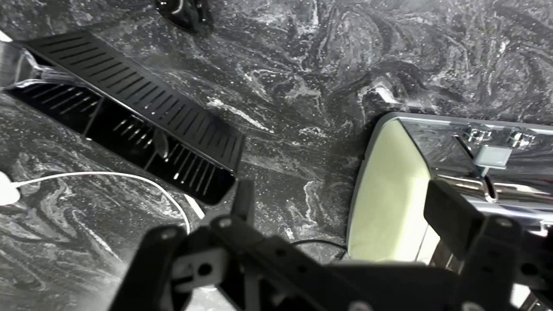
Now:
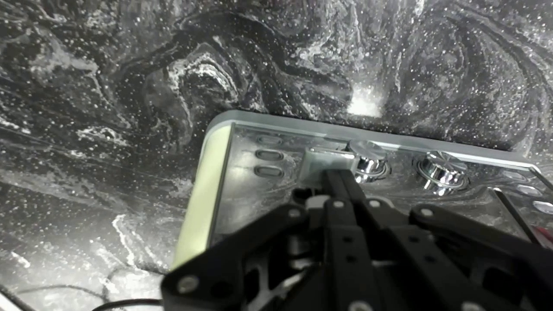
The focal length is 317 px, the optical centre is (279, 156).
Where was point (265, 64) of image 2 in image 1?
[412, 85]
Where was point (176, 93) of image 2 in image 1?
[359, 104]
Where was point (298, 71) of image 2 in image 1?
[430, 87]
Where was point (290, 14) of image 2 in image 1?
[429, 57]
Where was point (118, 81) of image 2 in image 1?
[329, 100]
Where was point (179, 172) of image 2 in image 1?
[351, 151]
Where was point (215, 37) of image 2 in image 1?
[387, 73]
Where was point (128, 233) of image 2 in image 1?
[311, 194]
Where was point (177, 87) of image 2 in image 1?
[361, 101]
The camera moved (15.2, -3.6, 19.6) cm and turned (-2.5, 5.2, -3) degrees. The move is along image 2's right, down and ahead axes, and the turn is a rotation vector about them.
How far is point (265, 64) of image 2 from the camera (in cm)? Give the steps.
In image 1: (412, 85)
Lens distortion: small
Without the rotation = (412, 85) rotated by (2.5, -5.2, 3) degrees = (384, 79)
Shift in x = 384 − 265 = 119 px
Pixels from centre = 384 − 279 = 105 px
Depth = (focal length × move right − pixels from centre × move ahead) / shift = (317 × 15.2 − 105 × 19.6) / 119 = (4818.4 − 2058) / 119 = 2760.4 / 119 = 23.2 cm
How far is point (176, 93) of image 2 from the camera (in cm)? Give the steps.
In image 1: (359, 104)
Lens distortion: small
Without the rotation = (359, 104) rotated by (2.5, -5.2, 3) degrees = (332, 94)
Shift in x = 332 − 176 = 156 px
Pixels from centre = 332 − 279 = 53 px
Depth = (focal length × move right − pixels from centre × move ahead) / shift = (317 × 15.2 − 53 × 19.6) / 156 = (4818.4 − 1038.8) / 156 = 3779.6 / 156 = 24.2 cm
